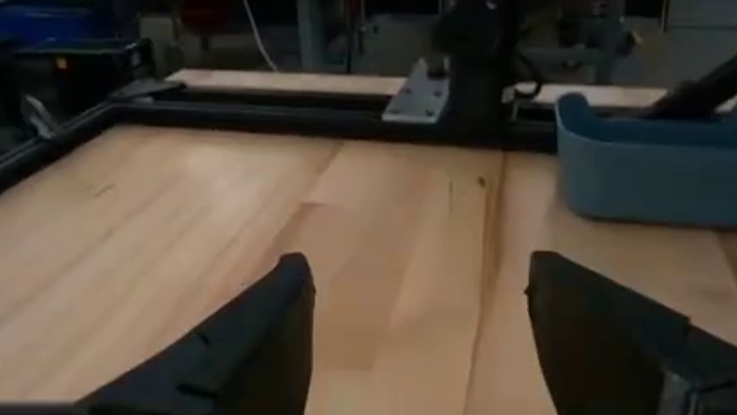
**Question:** The teal tray near 688,164 is how far from the point at 326,353 in inches?
**Answer:** 9.7in

**Question:** Please tell me the depth of the point at 246,22 as seen from the camera. In inches, please.
**Answer:** 124.1in

**Question:** Give me the range from the camera to the teal tray near 688,164. In inches, please.
**Answer:** 13.9in

**Question:** Camera-to-point at 705,171 range in inches?
**Answer:** 13.9in

**Question:** How far off is the point at 449,398 from whoever took this picture in inches?
**Answer:** 10.4in

**Question:** how far is the point at 113,323 from the point at 449,398 in real life
In inches, please.
**Answer:** 7.3in

**Question:** Compute the depth of the point at 326,353 in camera coordinates. In inches, please.
**Answer:** 11.5in

